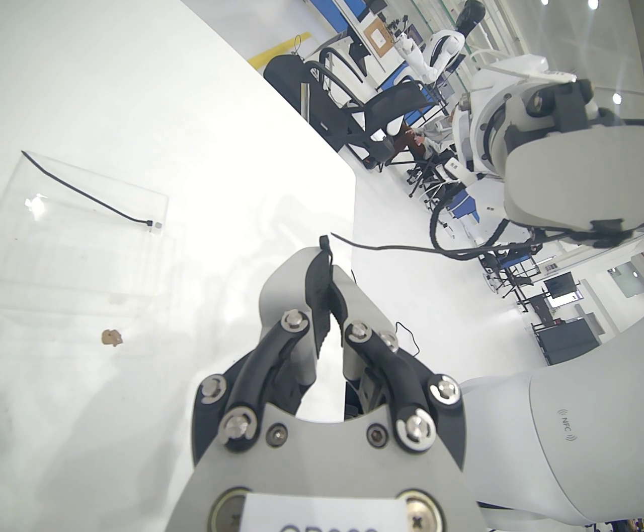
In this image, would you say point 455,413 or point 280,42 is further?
point 280,42

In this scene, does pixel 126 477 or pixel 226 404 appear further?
pixel 126 477

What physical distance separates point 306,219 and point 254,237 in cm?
11.7

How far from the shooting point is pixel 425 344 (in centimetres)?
208.6

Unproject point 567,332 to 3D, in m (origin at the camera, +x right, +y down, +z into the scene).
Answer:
(4.795, 1.341, 4.491)

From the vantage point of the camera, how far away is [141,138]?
24.9 cm

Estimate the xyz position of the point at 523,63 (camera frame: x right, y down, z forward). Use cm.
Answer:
(15.5, -16.0, 17.1)

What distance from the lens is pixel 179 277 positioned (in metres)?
0.217

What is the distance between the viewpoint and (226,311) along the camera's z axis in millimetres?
233

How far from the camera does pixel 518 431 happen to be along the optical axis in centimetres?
31.6

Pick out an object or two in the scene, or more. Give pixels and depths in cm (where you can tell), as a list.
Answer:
- small brown scrap [111, 338]: 16.5 cm
- thin black zip tie [382, 247]
- clear plastic sheet [76, 262]

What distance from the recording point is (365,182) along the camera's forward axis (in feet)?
9.112

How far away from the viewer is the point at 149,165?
24.4cm

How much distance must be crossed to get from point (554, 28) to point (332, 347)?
6096mm

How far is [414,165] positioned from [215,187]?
171.09 inches

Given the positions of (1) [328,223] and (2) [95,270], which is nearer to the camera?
(2) [95,270]

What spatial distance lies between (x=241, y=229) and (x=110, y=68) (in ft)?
0.786

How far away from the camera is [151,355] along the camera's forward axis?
17.7 cm
